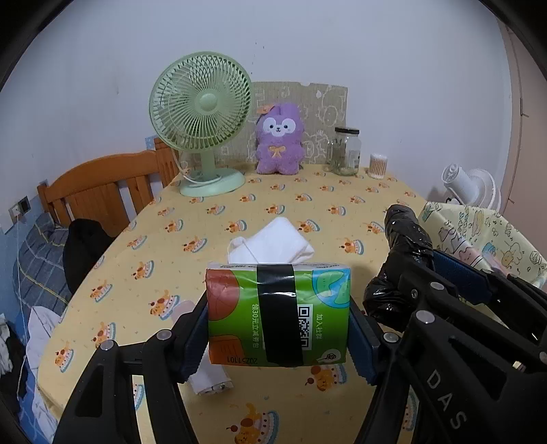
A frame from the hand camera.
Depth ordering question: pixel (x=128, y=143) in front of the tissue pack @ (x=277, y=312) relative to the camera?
No.
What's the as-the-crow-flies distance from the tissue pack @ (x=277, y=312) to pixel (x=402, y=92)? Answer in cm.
81.6 centimetres.
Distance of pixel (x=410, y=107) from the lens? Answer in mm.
529 millimetres.
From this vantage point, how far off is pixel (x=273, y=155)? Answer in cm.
53.8 centimetres.
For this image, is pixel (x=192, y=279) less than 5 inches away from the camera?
No.
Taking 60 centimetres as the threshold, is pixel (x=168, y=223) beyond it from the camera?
No.
